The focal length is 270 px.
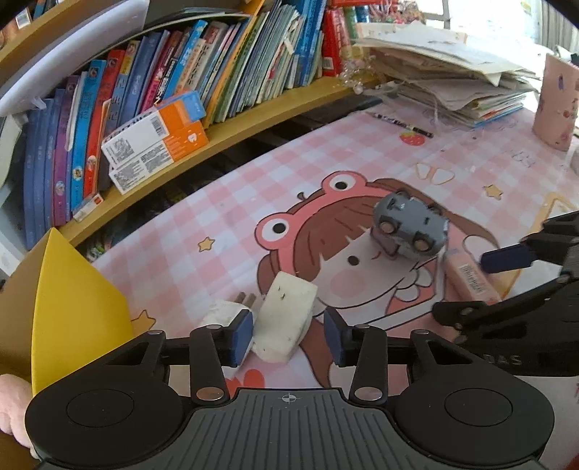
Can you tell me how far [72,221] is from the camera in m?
0.325

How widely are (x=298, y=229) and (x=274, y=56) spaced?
314 millimetres

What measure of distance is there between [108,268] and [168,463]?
1.099 ft

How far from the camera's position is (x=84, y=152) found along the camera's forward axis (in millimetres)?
292

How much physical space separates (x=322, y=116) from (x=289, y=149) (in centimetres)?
18.8

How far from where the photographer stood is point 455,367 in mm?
63

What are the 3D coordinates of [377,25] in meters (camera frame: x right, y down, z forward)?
(0.170, -0.437, 0.371)

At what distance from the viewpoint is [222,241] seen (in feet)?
0.903

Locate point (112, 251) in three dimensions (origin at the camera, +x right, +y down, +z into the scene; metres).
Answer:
(-0.244, 0.003, 0.313)

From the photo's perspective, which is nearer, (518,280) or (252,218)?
(518,280)

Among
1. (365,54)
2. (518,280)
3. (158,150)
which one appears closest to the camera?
(518,280)

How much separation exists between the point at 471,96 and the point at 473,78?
50 millimetres

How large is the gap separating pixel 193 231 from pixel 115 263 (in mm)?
121

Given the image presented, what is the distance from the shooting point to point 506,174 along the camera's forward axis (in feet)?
0.827

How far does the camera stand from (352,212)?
0.262 metres

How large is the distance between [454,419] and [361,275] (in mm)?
175

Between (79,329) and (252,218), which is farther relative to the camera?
(252,218)

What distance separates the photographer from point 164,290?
9.87 inches

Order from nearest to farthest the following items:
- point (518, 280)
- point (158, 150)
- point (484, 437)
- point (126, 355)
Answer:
point (484, 437)
point (126, 355)
point (518, 280)
point (158, 150)

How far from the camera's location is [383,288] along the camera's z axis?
20.5 centimetres

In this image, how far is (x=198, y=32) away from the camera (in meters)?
0.273

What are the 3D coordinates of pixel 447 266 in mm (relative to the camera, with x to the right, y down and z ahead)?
(127, 14, 192)

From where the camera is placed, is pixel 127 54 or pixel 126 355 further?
pixel 127 54
